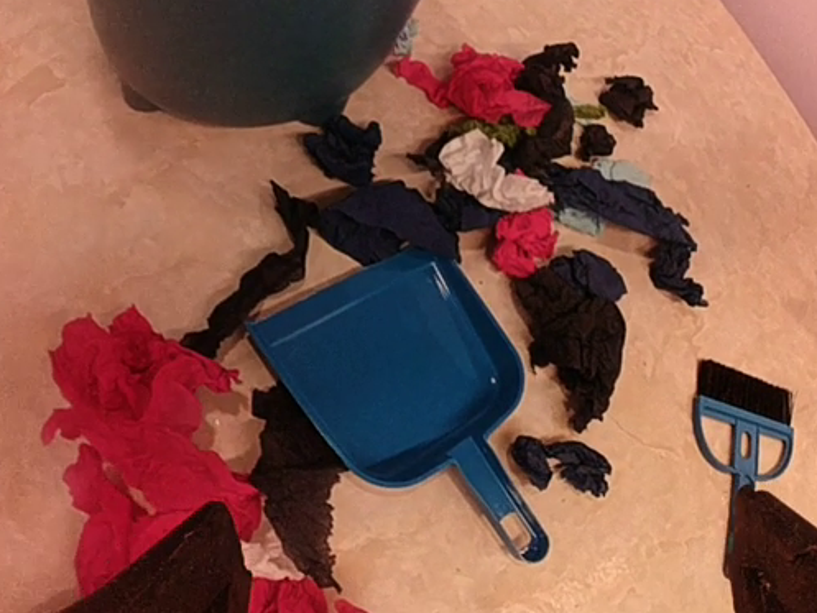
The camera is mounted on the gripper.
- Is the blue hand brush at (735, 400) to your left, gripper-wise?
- No
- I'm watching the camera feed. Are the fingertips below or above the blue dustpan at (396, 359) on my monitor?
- In the picture, the fingertips are below the blue dustpan at (396, 359).
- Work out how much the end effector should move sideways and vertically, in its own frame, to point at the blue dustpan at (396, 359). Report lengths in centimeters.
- The in-plane displacement from the gripper axis to the blue dustpan at (396, 359) amounts to 4.6 cm left and 10.3 cm down.
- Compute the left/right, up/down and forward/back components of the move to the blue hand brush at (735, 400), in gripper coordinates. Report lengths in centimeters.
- Move 19.0 cm right, 18.7 cm down and 24.1 cm forward.
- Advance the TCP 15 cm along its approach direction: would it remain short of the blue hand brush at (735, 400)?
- Yes
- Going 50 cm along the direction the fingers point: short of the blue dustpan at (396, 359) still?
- No
